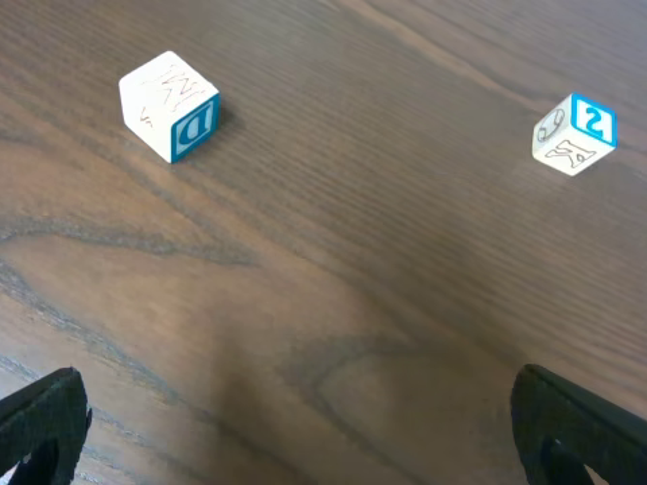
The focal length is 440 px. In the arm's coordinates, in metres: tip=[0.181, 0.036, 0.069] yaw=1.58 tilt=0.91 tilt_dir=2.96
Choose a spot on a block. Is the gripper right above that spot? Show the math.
Block: pixel (169, 99)
Where the gripper would land: (242, 424)
Error right in the picture ≈ -0.041 m
Error up in the picture ≈ 0.119 m
Picture right, in the arm's axes = (cos(yaw), sin(yaw)) = (cos(1.58), sin(1.58)) = (-0.009, 1.000)
Picture up, in the arm's axes = (-sin(yaw), cos(yaw)) = (-1.000, -0.009)
Move = error right × picture right + error up × picture up = -0.041 × (-0.009, 1.000) + 0.119 × (-1.000, -0.009) = (-0.119, -0.042) m
Goal = tip + move = (0.181, 0.036) + (-0.119, -0.042) = (0.062, -0.006) m
Length of the move = √((-0.119)² + (-0.042)²) = 0.126 m
Lined up (within 0.02 m)? 0.126 ≥ 0.02, so no
